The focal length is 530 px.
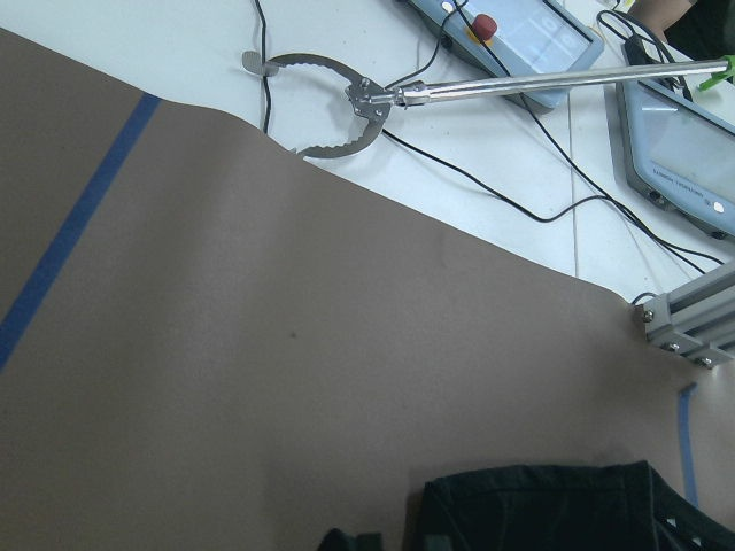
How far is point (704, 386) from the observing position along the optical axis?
397mm

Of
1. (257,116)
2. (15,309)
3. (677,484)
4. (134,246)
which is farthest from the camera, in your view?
(257,116)

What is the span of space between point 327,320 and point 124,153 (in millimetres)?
146

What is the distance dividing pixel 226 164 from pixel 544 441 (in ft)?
0.827

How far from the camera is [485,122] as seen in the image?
61.8 centimetres

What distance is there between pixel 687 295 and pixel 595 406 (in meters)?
0.105

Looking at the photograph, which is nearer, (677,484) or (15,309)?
(15,309)

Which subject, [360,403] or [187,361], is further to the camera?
[360,403]

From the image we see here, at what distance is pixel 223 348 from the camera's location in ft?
0.880

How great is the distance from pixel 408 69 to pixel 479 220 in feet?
0.660

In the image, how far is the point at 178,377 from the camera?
0.831ft

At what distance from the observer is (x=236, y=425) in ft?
0.831

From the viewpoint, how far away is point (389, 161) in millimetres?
528

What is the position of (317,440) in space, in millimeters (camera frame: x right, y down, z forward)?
(-25, 80, 266)

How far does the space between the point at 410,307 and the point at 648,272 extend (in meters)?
0.410

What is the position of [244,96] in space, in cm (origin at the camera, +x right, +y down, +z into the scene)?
(-11.4, -16.7, 49.0)

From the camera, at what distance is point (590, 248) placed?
0.590 meters

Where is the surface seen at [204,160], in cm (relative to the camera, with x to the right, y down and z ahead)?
(-9.6, -7.0, 31.4)

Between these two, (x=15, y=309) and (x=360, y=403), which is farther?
(x=360, y=403)

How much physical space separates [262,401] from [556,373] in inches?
7.59

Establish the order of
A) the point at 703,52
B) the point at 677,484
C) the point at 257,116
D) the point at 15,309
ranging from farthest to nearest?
the point at 703,52 → the point at 257,116 → the point at 677,484 → the point at 15,309

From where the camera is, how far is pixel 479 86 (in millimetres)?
574

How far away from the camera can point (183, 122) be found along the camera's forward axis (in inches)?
12.58
